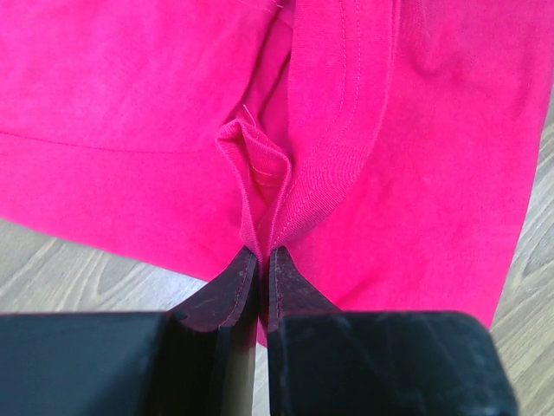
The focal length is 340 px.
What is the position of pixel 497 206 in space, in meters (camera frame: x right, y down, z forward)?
(0.135, -0.004, 0.208)

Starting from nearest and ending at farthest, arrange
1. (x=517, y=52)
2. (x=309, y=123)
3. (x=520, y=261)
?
(x=309, y=123), (x=517, y=52), (x=520, y=261)

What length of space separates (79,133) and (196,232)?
0.106 meters

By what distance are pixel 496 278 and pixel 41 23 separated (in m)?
0.343

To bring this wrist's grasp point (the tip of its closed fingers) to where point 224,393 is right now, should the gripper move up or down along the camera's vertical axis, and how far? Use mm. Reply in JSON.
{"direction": "down", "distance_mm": 19}

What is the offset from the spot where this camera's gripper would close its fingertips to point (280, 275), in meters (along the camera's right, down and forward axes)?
(0.006, 0.003, -0.046)

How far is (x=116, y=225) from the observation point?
0.226 meters

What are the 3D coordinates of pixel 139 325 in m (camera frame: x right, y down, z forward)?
(-0.014, 0.011, 0.034)

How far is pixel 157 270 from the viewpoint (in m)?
0.235

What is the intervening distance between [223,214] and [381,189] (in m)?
0.102

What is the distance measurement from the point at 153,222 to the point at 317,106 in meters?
0.139

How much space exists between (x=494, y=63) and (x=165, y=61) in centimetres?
20.9

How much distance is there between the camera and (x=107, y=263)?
0.236m

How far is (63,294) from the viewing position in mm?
238

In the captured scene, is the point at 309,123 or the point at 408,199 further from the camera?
the point at 408,199

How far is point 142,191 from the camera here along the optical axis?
22.5cm

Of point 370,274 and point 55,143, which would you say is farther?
point 55,143

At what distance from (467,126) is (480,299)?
10.9 cm

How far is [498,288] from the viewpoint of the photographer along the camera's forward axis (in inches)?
8.32

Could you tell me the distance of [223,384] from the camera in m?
0.062

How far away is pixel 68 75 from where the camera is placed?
0.754 feet

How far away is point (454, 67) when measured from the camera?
0.686 ft

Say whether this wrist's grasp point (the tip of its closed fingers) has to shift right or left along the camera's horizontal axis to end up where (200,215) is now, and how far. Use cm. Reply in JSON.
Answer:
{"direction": "left", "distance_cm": 4.6}

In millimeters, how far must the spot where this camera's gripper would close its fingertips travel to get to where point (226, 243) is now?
81

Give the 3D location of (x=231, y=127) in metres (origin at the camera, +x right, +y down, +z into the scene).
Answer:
(-0.019, -0.034, 0.137)

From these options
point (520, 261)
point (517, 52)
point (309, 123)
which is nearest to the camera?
point (309, 123)

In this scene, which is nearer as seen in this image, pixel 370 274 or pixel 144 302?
pixel 370 274
